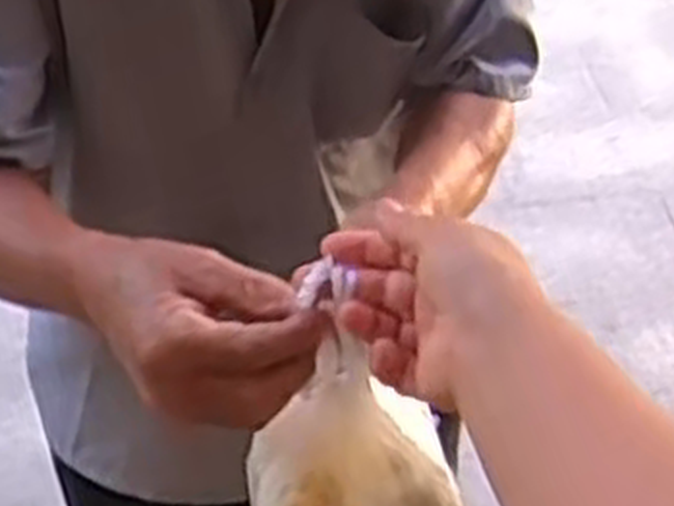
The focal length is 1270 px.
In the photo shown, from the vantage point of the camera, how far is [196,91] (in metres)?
0.835

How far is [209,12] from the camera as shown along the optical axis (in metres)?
0.811

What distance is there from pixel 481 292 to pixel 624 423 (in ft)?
0.322

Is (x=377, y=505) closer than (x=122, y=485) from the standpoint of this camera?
Yes

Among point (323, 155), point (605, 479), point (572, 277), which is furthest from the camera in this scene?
point (572, 277)

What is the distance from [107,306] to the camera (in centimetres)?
64.1

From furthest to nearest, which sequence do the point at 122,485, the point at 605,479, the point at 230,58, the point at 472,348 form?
the point at 122,485 → the point at 230,58 → the point at 472,348 → the point at 605,479

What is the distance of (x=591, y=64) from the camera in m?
2.817

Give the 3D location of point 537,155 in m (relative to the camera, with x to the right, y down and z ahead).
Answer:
(0.426, -0.207, 2.656)

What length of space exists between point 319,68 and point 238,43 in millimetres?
60

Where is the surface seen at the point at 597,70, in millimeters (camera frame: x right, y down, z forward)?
(585, -410, 2792)

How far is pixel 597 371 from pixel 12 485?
167.4cm

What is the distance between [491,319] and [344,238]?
0.405 feet

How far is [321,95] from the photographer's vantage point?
34.60 inches

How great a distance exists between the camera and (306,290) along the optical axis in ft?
1.995

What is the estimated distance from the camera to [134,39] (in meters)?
0.795

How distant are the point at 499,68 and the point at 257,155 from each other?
178 millimetres

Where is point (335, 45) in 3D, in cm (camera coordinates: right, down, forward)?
(-0.1, -14.1, 85.7)

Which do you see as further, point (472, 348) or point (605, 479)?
point (472, 348)

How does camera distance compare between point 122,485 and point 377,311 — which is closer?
point 377,311

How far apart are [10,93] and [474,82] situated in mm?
302

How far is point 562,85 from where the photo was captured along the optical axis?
9.133 feet

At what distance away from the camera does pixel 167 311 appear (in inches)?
23.99
